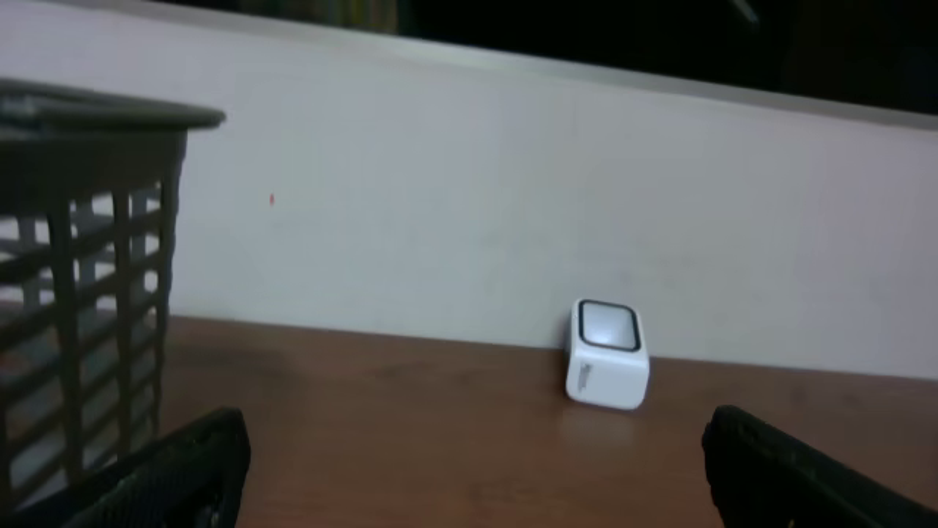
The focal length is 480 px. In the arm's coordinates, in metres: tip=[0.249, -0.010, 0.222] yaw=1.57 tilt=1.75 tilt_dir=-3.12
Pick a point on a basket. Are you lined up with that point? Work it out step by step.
Basket: at (93, 145)
Where the gripper would land, going straight down: below the picture
Gap right in the picture ≈ -0.153 m
Gap up in the picture ≈ 0.106 m
Picture right, in the arm's axes = (cos(yaw), sin(yaw)) = (cos(1.57), sin(1.57)) = (0.001, 1.000)
Picture up, in the arm's axes = (-sin(yaw), cos(yaw)) = (-1.000, 0.001)
Move = gap right × picture right + gap up × picture up = -0.153 × (0.001, 1.000) + 0.106 × (-1.000, 0.001) = (-0.106, -0.153) m
New position = tip + move = (0.249, -0.010) + (-0.106, -0.153) = (0.143, -0.163) m
Distance to move = √((-0.106)² + (-0.153)²) = 0.186 m
Lined up (within 0.02 m)? 0.186 ≥ 0.02, so no
